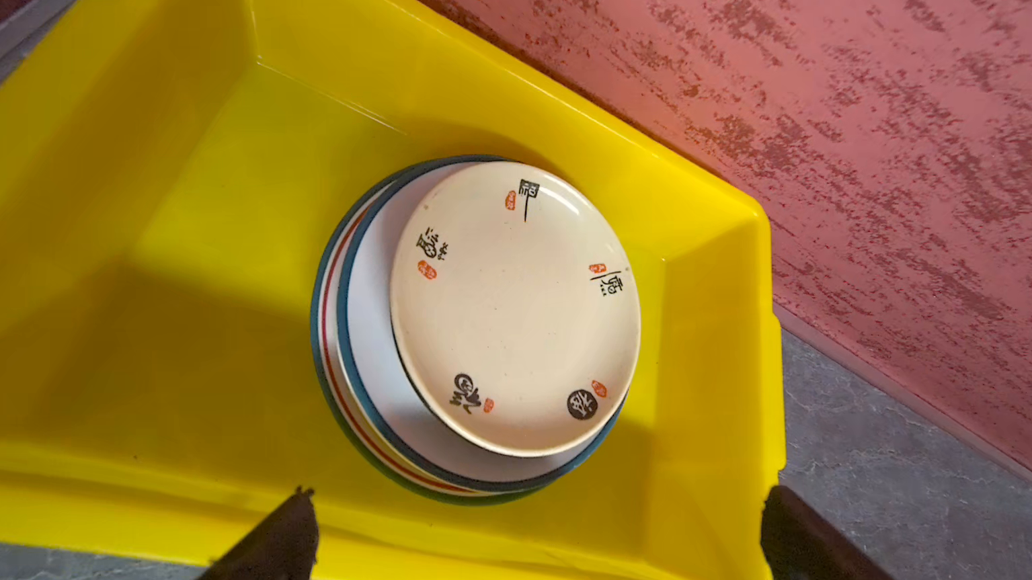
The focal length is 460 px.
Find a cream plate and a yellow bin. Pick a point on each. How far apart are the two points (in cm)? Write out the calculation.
Cream plate: pixel (511, 290), depth ≈ 26.4 cm
Yellow bin: pixel (116, 417), depth ≈ 20.7 cm
Offset in the image plane ≈ 18.4 cm
Depth offset = 26.4 − 20.7 = 5.7 cm
Straight-line distance = √(offset in the image plane² + depth offset²) = √(18.4² + 5.7²) = 19.3 cm
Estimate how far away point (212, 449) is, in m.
0.220
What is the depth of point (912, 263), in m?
0.371
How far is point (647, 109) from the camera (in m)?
0.334
